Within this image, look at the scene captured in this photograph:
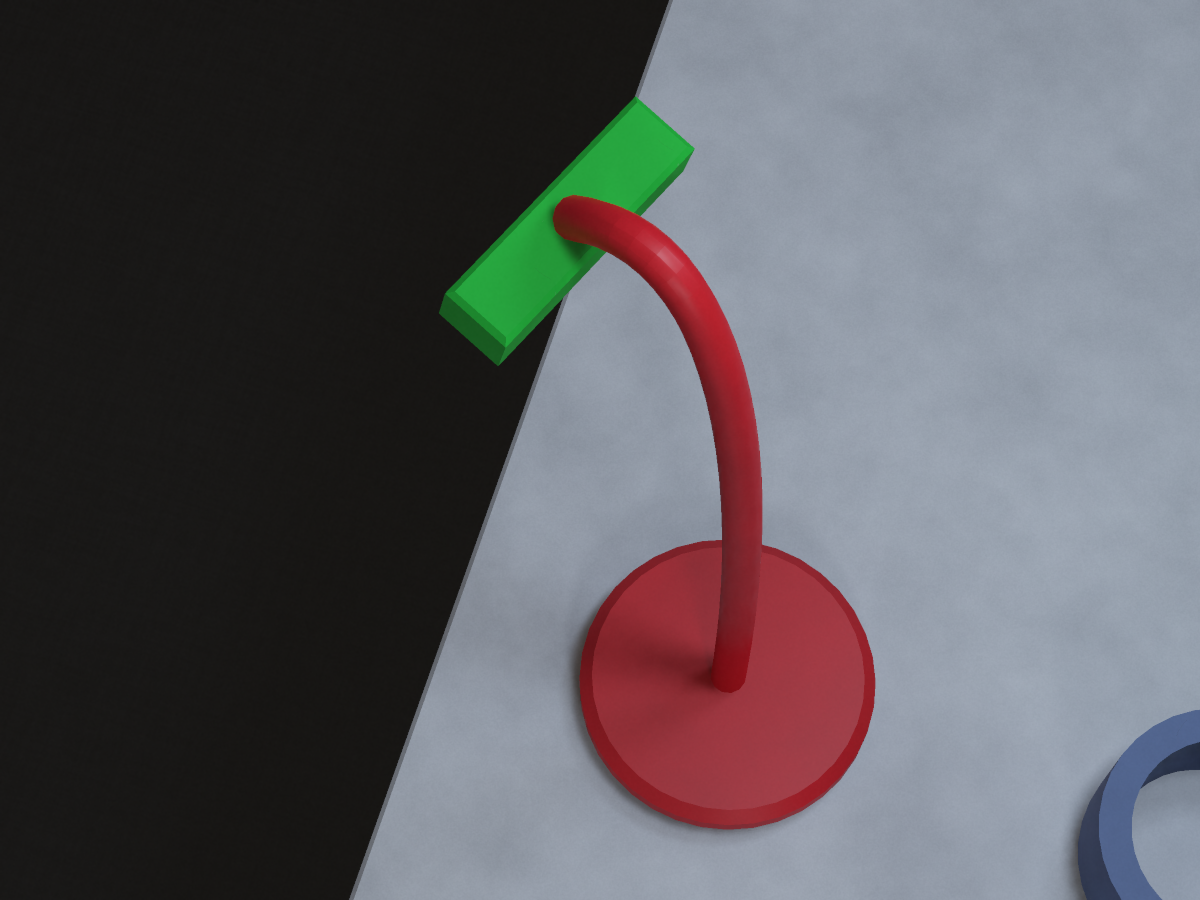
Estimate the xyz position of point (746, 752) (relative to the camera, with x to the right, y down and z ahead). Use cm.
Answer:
(5.9, 12.2, 113.3)

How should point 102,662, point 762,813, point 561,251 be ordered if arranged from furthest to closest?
point 102,662, point 762,813, point 561,251

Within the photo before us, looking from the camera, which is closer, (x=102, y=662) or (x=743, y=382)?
(x=743, y=382)

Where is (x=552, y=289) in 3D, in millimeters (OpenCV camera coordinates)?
(-15, -49, 863)

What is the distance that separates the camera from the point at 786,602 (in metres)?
1.156

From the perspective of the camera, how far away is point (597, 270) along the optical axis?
122.8cm

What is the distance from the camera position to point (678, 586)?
1158 millimetres

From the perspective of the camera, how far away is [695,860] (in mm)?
1136

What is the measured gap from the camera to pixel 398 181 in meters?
2.201

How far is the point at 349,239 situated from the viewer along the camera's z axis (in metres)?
2.183

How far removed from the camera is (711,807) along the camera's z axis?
112.5cm

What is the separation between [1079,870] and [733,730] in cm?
15.1

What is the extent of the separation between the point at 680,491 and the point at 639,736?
0.115m

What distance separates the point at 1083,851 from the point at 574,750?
8.24 inches

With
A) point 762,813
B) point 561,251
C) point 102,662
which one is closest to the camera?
point 561,251

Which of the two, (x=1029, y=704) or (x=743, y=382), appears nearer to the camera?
(x=743, y=382)

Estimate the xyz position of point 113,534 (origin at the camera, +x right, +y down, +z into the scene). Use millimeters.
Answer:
(-363, 63, 2094)

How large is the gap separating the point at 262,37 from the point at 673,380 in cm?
111.9

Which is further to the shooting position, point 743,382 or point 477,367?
point 477,367

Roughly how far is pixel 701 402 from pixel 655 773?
17.0cm

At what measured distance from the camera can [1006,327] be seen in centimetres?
122.1

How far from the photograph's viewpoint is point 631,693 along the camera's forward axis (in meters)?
1.142

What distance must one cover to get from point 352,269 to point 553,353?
0.980 m
